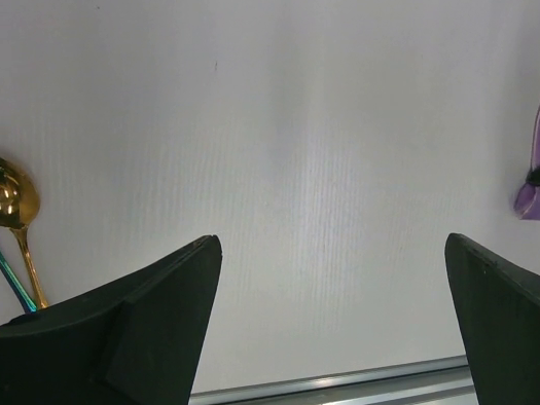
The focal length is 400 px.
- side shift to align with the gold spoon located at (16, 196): left 0.21 m
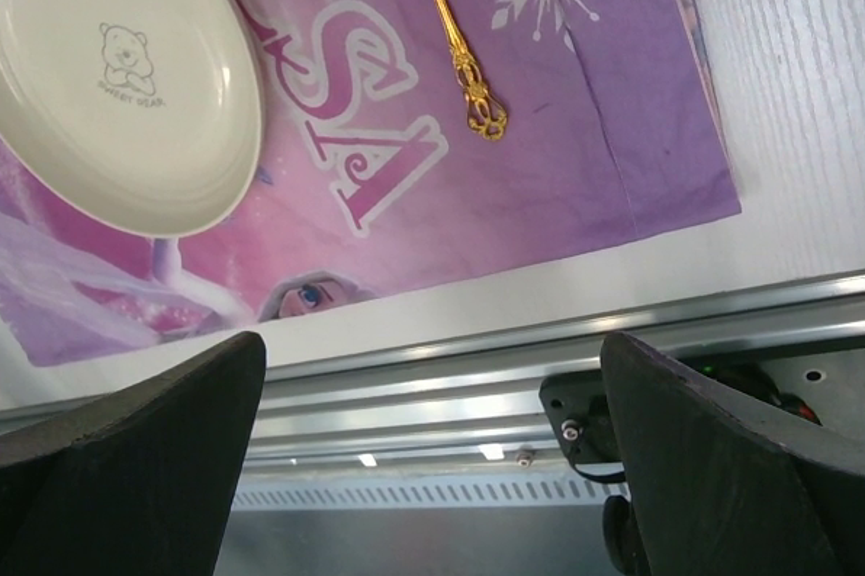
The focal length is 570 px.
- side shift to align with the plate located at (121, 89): left 0.19 m
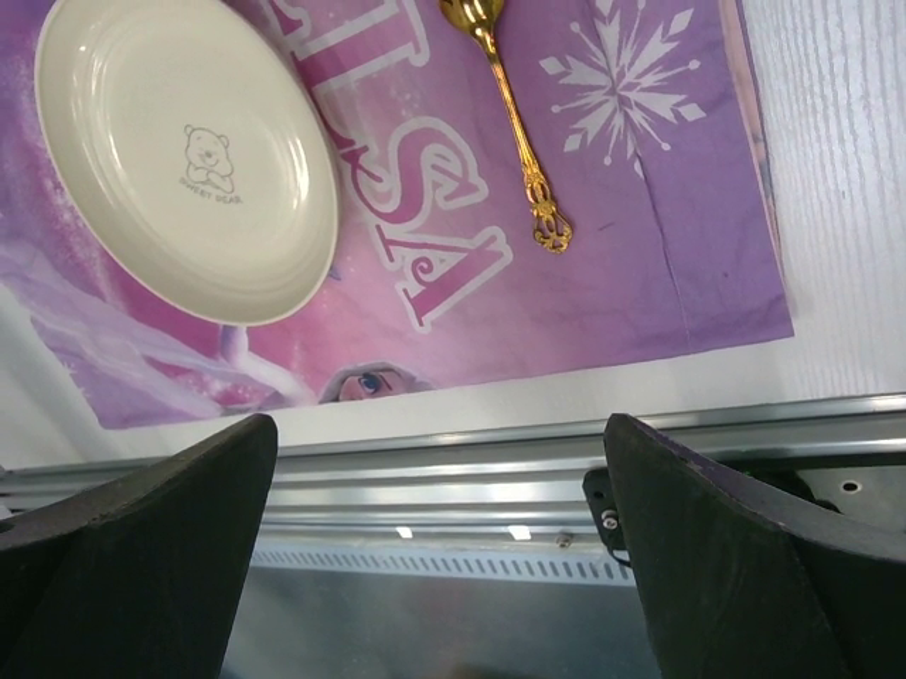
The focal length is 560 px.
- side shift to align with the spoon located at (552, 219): right 0.06 m
